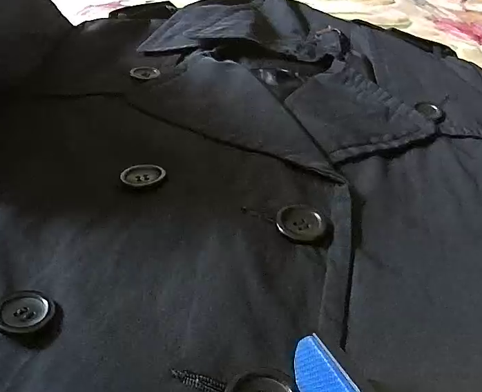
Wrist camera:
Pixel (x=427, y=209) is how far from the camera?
Around 18.8 cm.

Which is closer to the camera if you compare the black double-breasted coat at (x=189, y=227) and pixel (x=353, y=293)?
Pixel (x=353, y=293).

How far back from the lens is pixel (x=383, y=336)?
Around 13.5 cm.

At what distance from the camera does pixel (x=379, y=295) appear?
Around 14.9 cm.

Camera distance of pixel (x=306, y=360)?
Around 11.1 cm.

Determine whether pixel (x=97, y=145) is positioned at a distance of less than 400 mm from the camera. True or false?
True.

